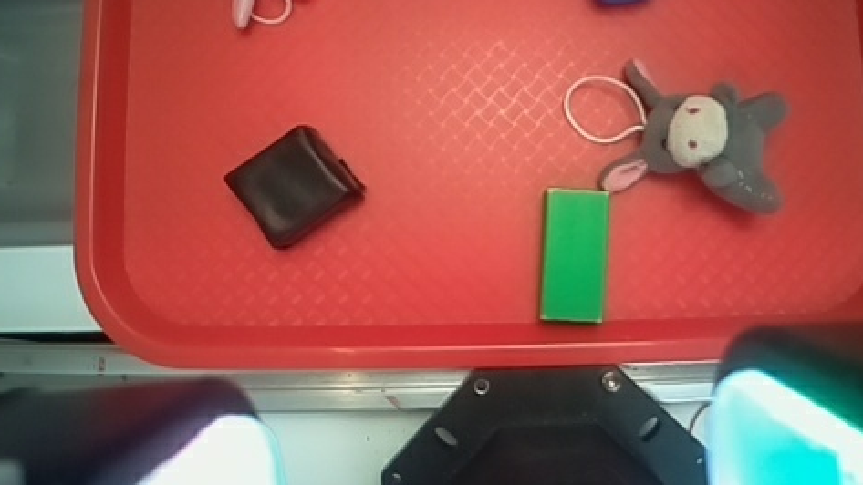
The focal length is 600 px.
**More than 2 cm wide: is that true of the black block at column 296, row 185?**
yes

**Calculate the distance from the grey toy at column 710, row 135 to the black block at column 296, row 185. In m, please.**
The distance is about 0.186 m.

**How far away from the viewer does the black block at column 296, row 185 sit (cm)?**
27.1 cm, roughly.

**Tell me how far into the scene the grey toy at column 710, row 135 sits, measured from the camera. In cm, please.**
The grey toy at column 710, row 135 sits about 26.3 cm away.

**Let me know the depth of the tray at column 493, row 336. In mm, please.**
Roughly 278 mm from the viewpoint.

